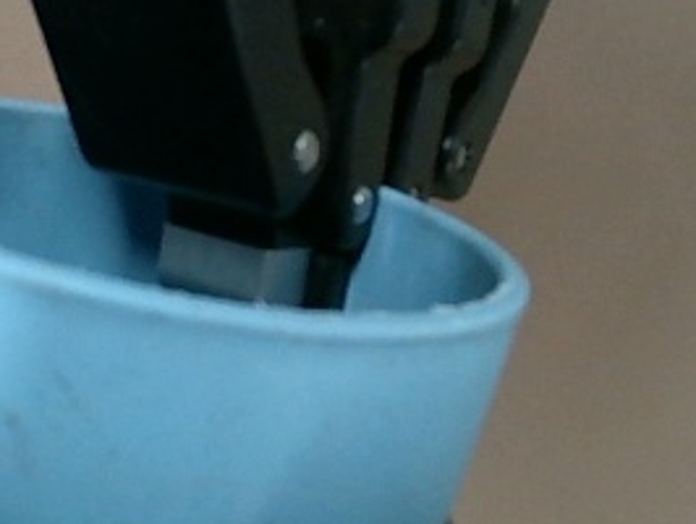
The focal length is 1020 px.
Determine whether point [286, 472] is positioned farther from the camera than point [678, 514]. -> No.
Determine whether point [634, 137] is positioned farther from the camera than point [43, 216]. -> Yes.
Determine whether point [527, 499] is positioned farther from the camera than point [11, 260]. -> Yes.
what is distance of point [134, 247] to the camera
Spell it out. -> One hundred fifty millimetres.
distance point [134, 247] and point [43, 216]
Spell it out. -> Fifteen millimetres.
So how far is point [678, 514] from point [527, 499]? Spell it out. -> Seventy-six millimetres.
